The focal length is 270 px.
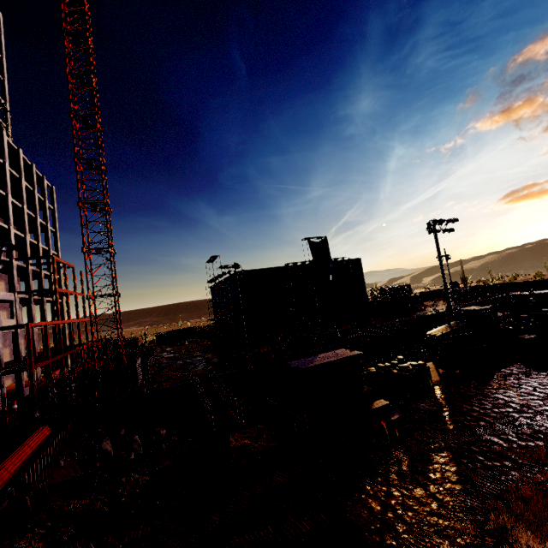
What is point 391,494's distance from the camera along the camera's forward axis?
9.09 meters

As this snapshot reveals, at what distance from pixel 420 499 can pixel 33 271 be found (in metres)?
49.1

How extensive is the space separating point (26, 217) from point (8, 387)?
22202mm

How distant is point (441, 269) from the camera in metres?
22.7

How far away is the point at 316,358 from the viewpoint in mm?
16391

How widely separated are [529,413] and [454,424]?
3503mm

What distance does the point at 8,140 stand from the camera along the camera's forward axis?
34.9 metres

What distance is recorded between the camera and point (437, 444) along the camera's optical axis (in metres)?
11.2

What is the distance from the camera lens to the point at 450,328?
17.6 m

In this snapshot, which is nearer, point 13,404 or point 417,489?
point 417,489

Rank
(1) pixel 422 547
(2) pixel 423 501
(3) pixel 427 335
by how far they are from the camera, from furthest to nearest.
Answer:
(3) pixel 427 335, (2) pixel 423 501, (1) pixel 422 547

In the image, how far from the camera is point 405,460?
418 inches

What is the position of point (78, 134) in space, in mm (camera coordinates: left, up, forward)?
(22828, 16334, 31969)

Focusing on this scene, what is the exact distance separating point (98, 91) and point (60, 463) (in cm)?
3876

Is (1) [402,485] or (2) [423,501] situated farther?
(1) [402,485]

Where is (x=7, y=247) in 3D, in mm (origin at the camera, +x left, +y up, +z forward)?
(12404, 1254, 12742)

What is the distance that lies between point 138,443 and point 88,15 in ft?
159

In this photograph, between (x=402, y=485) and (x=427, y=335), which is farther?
(x=427, y=335)

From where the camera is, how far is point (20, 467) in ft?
48.3

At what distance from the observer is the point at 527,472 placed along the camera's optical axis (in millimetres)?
9164

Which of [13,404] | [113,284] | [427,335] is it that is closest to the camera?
[427,335]

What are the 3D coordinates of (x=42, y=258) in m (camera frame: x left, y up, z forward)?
(28.08, 1.92, 33.22)

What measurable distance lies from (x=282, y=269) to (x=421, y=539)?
39.1 m
